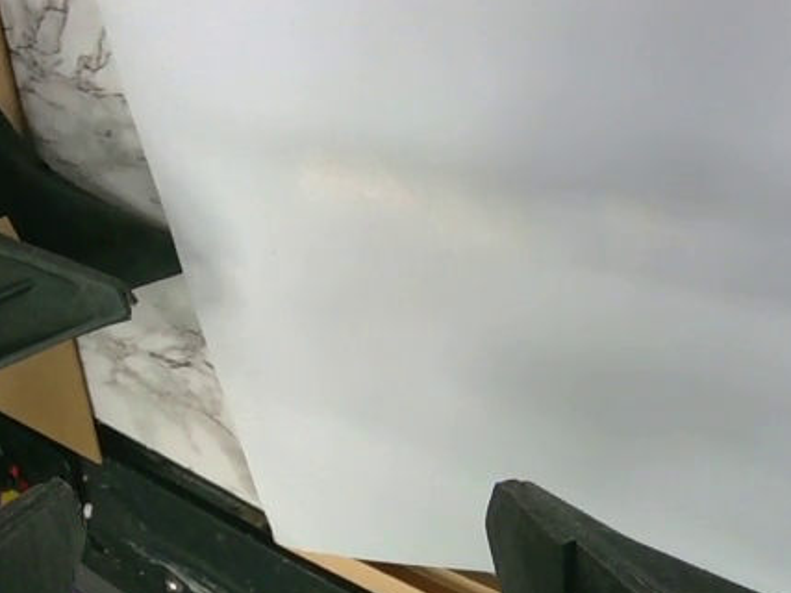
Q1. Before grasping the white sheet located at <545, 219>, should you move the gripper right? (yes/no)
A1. yes

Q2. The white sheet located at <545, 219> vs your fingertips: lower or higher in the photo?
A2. higher

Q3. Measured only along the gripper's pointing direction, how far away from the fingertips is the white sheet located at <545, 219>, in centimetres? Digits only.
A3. 9.8

